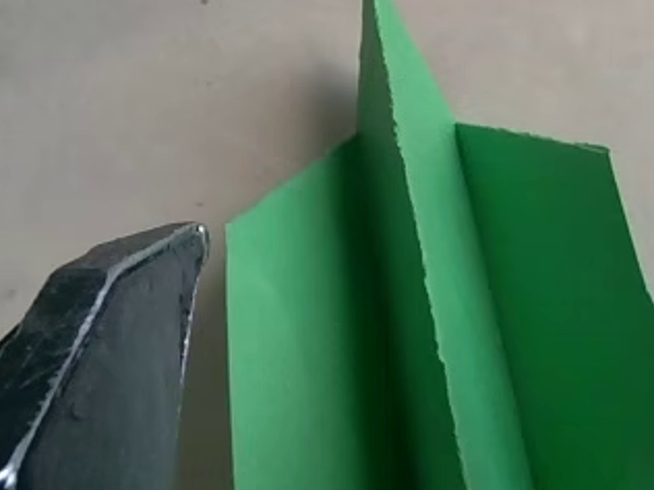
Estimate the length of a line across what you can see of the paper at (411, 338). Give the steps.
Real size ≈ 6.9 cm
Endpoints: (232, 409), (635, 250)
Size in pixels = √((635 − 232)² + (409 − 250)²) = 433 px
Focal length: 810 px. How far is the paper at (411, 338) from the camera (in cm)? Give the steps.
Depth = focal length × real size ÷ size in pixels = 810 × 6.9 ÷ 433 = 12.9 cm
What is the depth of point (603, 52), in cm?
19.3
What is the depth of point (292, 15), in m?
0.218
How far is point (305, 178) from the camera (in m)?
0.159
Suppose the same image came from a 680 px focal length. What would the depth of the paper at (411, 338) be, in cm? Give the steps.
Depth = focal length × real size ÷ size in pixels = 680 × 6.9 ÷ 433 = 10.8 cm
